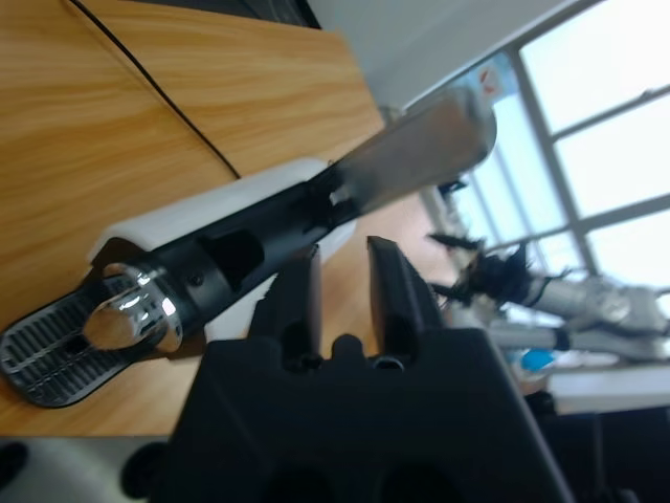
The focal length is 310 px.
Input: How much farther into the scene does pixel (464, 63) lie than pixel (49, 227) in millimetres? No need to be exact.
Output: 1482 mm.
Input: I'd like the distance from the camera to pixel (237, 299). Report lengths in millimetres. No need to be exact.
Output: 197 mm.
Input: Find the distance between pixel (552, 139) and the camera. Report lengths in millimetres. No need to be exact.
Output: 1853 mm.
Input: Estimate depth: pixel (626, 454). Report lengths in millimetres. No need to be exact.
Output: 627 mm.
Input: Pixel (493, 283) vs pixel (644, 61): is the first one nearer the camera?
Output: Yes.
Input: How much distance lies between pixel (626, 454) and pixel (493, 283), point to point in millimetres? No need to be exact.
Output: 581 mm.
